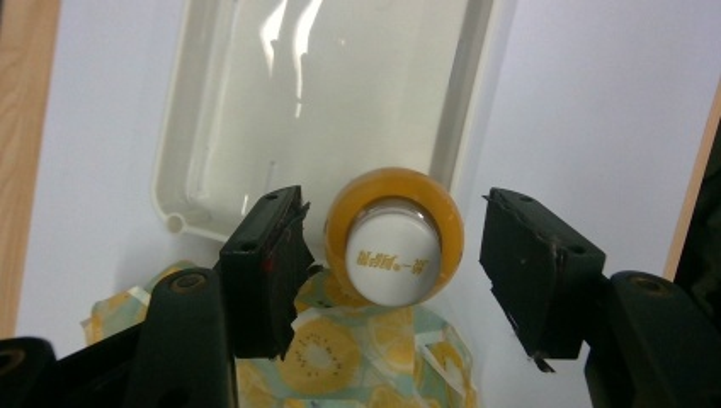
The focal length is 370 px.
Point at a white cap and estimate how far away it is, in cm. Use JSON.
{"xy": [393, 245], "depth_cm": 10.8}
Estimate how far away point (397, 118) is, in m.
0.273
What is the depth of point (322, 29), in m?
0.272
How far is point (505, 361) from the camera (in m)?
0.280
